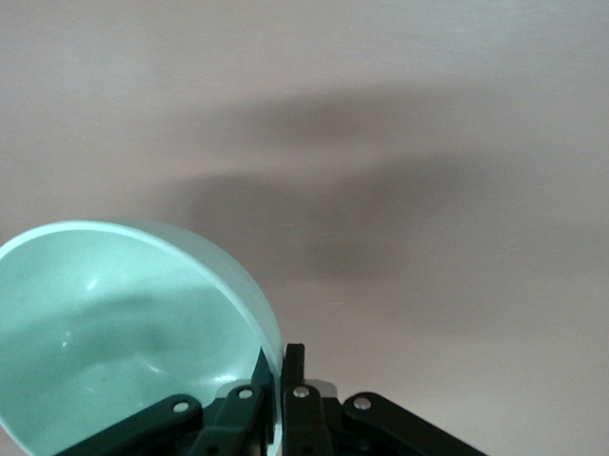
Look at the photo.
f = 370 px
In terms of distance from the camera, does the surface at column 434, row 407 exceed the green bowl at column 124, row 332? yes
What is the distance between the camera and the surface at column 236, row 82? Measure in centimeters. ~23.7 cm
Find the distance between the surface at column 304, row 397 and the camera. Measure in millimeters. ~114 mm
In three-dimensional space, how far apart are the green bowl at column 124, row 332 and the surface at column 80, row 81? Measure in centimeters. ~19.3 cm
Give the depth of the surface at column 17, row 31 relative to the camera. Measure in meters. ~0.260 m
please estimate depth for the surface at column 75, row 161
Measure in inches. ~11.6 in
